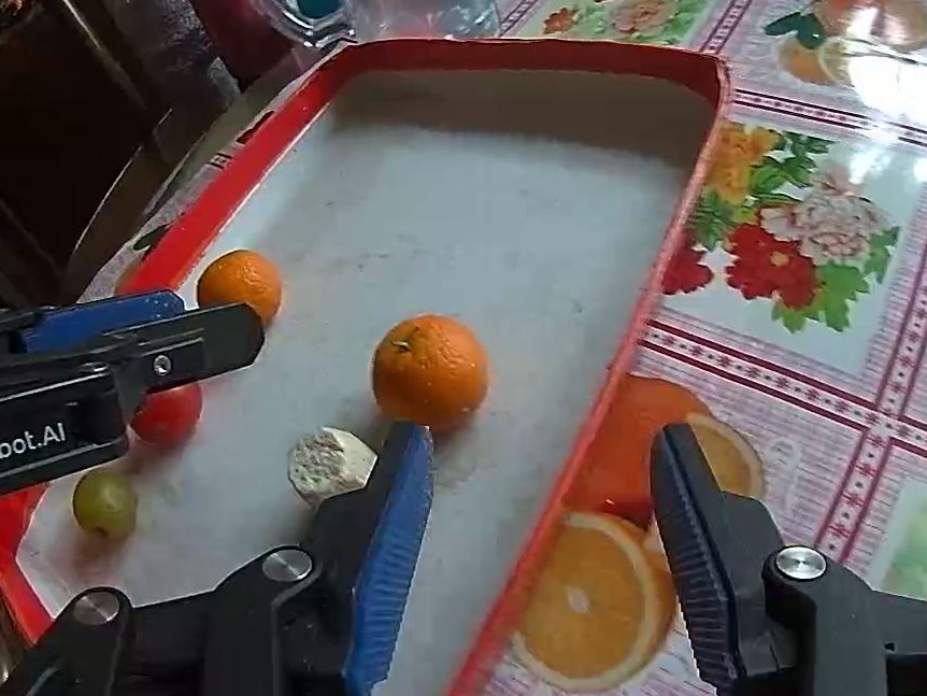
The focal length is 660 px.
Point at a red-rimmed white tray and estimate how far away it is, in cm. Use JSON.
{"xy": [516, 185], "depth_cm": 26.0}
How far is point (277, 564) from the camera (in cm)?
7.6
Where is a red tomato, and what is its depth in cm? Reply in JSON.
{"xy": [170, 413], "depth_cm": 20.5}
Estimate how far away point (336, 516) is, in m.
0.090
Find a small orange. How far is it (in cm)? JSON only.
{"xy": [432, 365], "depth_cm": 18.1}
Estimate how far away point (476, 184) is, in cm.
26.6
